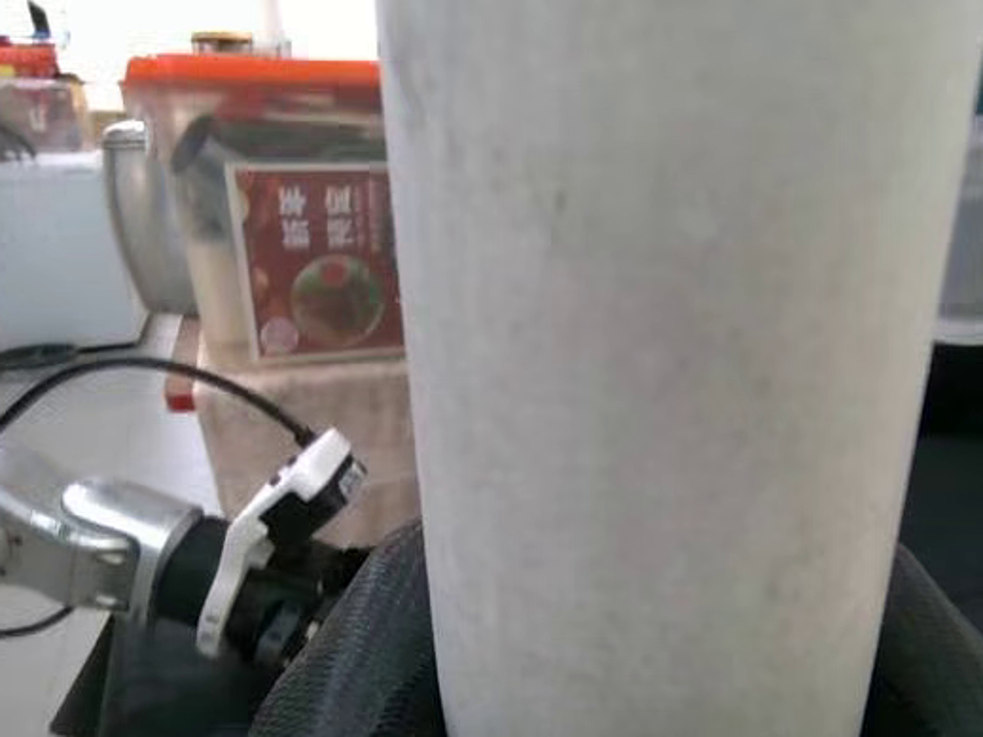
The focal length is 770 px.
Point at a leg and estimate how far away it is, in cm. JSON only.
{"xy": [682, 434], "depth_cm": 5.1}
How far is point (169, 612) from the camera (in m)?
0.330
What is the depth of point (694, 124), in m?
0.046
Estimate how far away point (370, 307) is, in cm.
67.5
